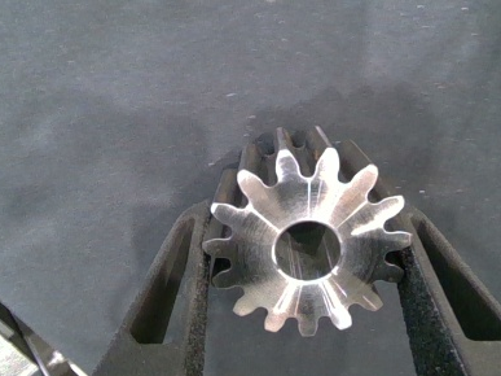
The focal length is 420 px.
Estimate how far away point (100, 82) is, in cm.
12.7
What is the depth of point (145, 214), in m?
0.144
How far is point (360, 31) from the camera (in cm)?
11.8
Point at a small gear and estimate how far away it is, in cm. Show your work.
Position in the image: (315, 206)
Endpoints: (247, 199), (375, 288)
Apparent size = sqrt((375 - 247)^2 + (288 - 199)^2) = 156 px
Real size: about 3.7 cm
Depth = focal length * real size / apparent size = 420 * 3.7 / 156 = 10.0 cm
